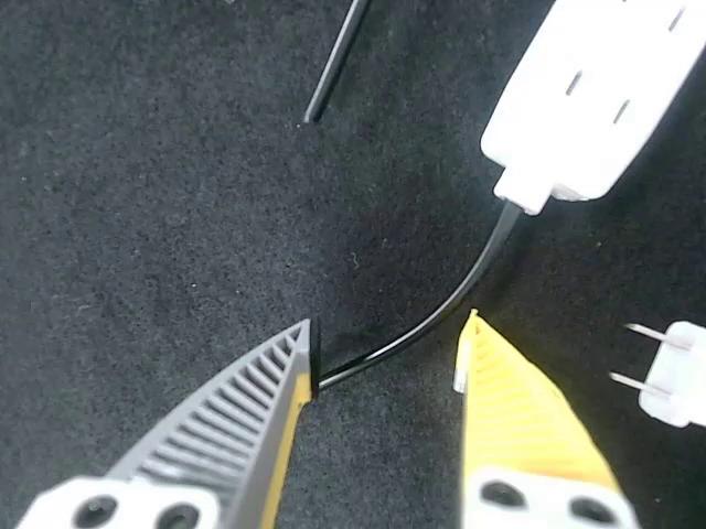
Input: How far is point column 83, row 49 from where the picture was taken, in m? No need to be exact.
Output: 0.14 meters.
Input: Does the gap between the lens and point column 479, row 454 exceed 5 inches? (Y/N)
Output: N.
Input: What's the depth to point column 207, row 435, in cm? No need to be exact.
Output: 9 centimeters.
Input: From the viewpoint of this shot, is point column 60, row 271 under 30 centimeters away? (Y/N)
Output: Y.
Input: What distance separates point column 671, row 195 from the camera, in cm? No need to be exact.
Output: 12 centimeters.
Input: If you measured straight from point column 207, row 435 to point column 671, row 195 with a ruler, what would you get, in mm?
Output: 121 millimeters.
